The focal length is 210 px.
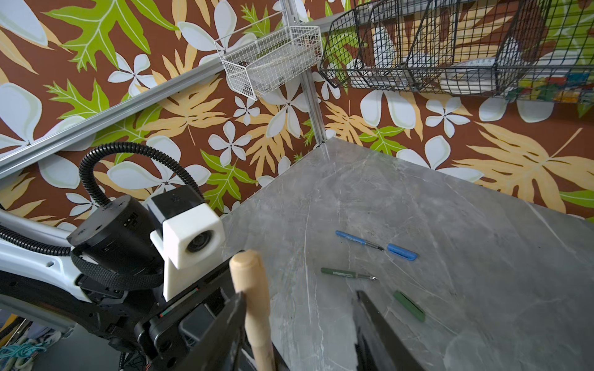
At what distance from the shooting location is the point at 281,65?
579mm

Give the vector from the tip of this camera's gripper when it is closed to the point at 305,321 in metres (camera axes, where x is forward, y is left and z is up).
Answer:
(0.329, -0.019, -0.208)

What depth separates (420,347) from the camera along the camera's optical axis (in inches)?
13.42

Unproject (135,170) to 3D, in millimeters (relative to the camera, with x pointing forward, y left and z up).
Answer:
(594, 459, 38)

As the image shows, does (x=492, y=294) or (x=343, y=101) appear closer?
(x=492, y=294)

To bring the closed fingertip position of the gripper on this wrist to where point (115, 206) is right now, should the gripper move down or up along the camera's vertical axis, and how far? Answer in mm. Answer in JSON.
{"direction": "up", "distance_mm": 32}

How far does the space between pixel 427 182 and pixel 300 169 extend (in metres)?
0.423

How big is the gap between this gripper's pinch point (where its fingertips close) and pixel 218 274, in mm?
127

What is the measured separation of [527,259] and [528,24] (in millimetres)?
367

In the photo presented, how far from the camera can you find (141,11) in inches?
19.32

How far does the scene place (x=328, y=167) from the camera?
0.762 metres

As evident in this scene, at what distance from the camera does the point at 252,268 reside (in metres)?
0.094

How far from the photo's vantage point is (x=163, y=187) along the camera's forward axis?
0.653 meters

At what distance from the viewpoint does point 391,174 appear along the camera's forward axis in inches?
25.00

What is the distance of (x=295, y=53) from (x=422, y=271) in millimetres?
592

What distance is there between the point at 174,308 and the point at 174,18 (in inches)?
25.41

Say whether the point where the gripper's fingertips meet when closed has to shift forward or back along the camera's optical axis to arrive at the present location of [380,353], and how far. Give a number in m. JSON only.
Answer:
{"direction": "back", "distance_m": 0.031}

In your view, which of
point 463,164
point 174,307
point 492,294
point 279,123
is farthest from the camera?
point 279,123

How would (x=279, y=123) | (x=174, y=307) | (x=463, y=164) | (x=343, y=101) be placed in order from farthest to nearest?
(x=279, y=123) > (x=343, y=101) > (x=463, y=164) > (x=174, y=307)

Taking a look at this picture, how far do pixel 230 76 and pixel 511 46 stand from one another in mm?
622

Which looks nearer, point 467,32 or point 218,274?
point 218,274

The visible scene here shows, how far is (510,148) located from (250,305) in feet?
1.933

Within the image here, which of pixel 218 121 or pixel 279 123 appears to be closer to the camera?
pixel 218 121

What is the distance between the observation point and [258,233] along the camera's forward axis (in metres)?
0.638

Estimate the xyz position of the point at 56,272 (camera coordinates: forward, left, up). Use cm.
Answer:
(23.8, 27.3, -9.3)

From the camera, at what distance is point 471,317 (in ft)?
1.141

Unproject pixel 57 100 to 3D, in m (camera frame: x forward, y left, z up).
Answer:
(0.462, 0.530, 0.174)
